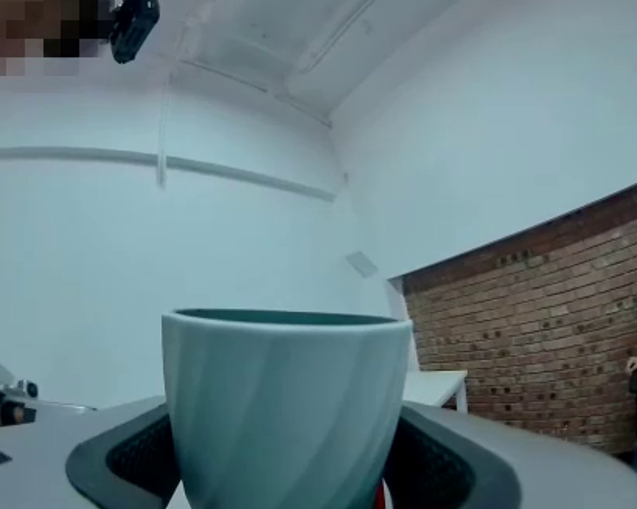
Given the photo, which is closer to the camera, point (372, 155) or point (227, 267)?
point (227, 267)

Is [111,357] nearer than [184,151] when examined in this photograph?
Yes

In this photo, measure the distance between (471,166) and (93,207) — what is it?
77.48 inches

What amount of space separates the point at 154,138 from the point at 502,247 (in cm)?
202.9

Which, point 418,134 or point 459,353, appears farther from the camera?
point 418,134

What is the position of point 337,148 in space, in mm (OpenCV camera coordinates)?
(189, -964, 2063)

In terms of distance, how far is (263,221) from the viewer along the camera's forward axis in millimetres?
1355

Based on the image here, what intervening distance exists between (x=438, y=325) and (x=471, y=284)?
0.346 metres

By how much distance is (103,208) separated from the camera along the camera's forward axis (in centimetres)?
79.9

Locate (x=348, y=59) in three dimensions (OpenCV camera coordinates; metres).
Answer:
(0.283, -1.575, 1.634)

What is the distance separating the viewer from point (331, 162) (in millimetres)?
1932

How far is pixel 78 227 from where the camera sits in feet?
2.313

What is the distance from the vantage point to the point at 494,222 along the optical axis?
3.774 feet

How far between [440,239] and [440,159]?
509 millimetres

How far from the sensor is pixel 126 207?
87.3 centimetres

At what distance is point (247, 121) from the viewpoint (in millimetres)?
1492

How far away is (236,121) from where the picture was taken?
4.687 ft

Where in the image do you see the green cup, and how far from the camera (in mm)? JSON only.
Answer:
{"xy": [283, 422], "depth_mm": 53}
